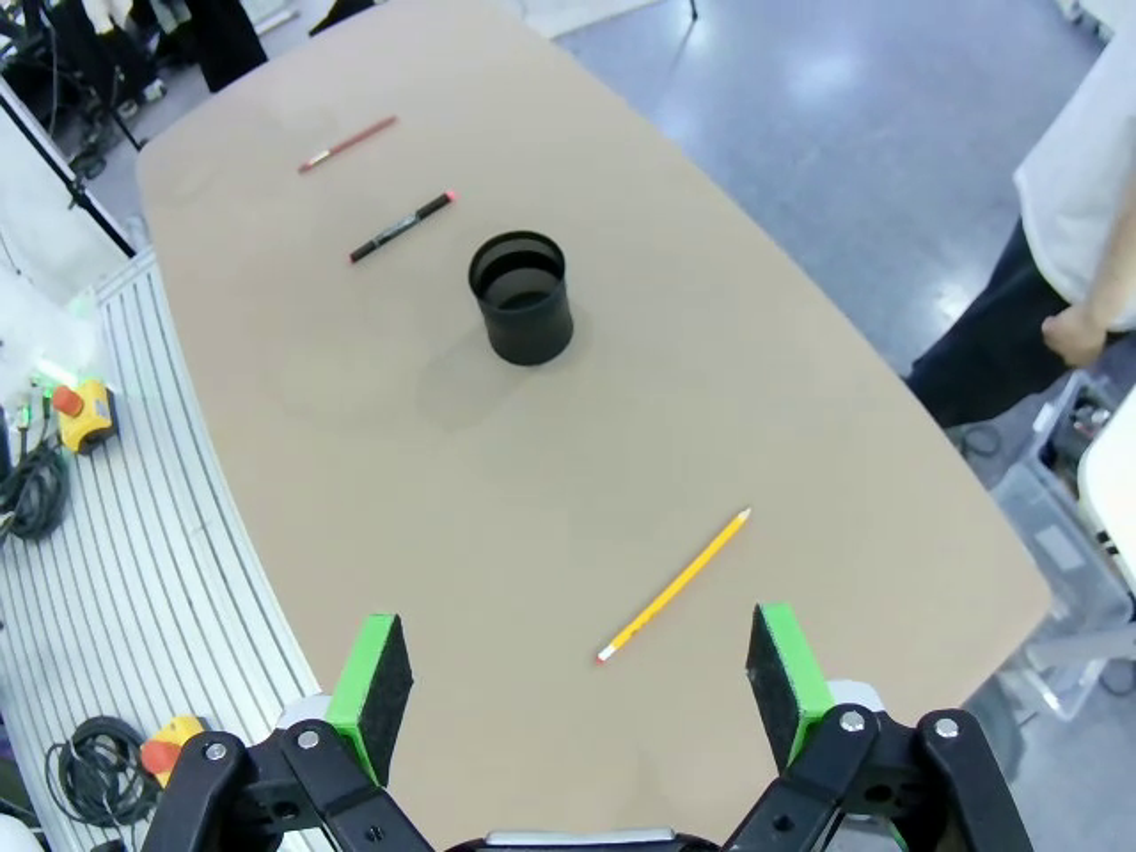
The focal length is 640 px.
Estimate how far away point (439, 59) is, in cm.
77.4
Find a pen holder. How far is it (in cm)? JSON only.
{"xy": [519, 288], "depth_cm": 59.1}
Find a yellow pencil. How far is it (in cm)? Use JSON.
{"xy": [735, 524], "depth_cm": 52.7}
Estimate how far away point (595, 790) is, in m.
0.467
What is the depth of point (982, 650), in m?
0.474
